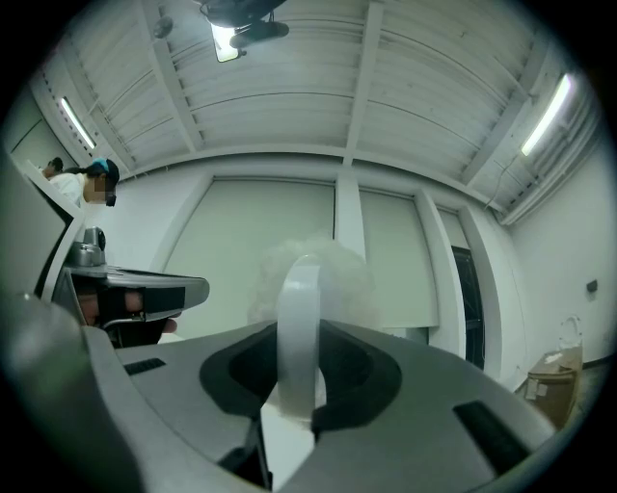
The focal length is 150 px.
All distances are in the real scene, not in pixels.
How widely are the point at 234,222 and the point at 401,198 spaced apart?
1790 millimetres

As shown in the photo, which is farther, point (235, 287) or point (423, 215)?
point (423, 215)

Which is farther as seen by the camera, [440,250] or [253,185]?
[253,185]

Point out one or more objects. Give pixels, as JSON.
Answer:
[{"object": "fluffy duster", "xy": [337, 270]}]

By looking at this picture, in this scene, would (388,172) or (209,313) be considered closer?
(209,313)

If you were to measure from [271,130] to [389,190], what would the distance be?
1.417 m

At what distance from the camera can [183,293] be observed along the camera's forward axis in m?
0.110

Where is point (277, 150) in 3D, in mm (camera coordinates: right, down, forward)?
(-312, -936, 1297)

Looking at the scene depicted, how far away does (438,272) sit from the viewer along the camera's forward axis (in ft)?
3.342

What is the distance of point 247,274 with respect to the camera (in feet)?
3.331

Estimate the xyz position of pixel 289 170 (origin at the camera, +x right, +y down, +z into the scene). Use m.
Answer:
(-0.192, -0.751, 1.395)

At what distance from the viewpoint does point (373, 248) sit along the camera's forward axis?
1180mm

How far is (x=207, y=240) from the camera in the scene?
1.115 m

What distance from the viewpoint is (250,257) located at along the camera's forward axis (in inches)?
42.34

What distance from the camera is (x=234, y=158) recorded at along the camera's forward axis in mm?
1394

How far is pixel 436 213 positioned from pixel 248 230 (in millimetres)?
1837

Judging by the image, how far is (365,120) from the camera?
1.068 meters

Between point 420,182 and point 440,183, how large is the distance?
40.2 cm
